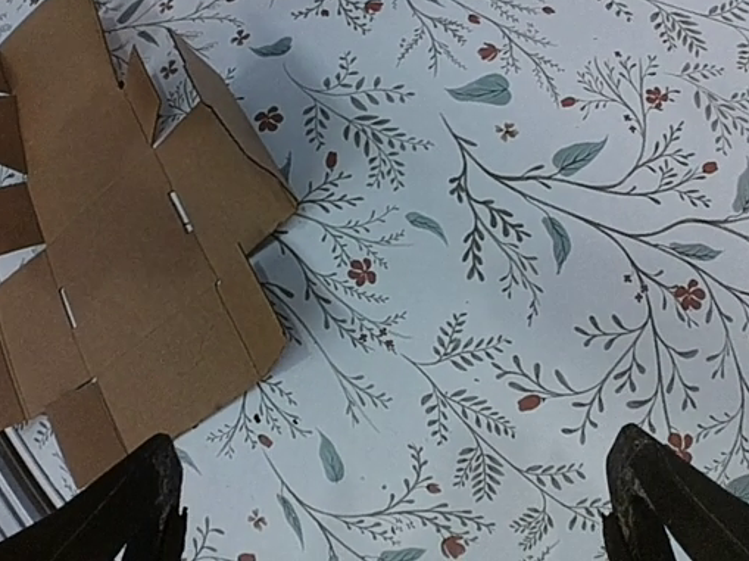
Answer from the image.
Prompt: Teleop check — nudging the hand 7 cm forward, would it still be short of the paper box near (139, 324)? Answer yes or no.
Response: Yes

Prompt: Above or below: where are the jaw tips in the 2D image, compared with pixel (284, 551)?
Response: Above

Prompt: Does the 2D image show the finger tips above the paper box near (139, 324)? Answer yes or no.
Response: No

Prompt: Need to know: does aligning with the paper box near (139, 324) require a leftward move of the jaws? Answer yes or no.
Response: Yes

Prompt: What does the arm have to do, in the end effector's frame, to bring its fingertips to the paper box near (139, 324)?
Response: Left by 14.3 cm / down by 8.2 cm / forward by 14.5 cm

